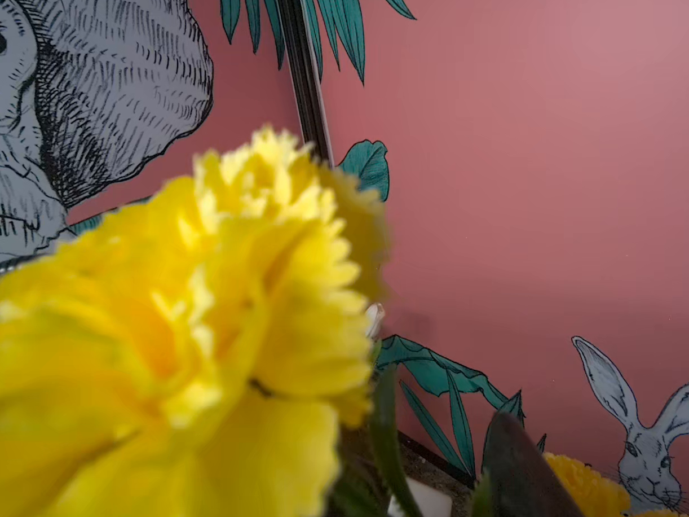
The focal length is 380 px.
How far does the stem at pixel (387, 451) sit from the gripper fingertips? 0.006 m.
